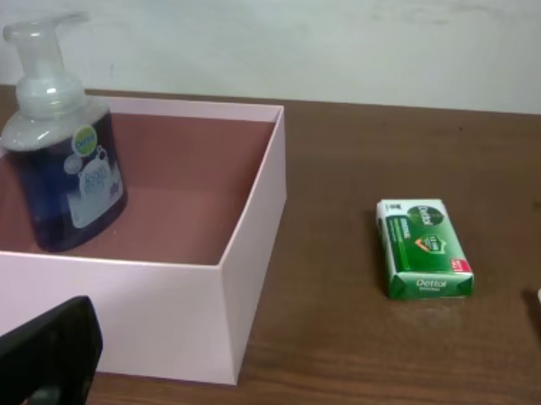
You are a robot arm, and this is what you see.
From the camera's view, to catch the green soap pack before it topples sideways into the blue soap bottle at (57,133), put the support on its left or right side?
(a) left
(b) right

(a)

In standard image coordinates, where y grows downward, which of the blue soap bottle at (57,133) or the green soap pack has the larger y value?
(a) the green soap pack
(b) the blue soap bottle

(a)

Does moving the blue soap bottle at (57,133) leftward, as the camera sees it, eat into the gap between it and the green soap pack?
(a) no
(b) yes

(a)

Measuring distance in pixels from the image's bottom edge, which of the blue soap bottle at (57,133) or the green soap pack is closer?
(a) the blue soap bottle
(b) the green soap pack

(b)

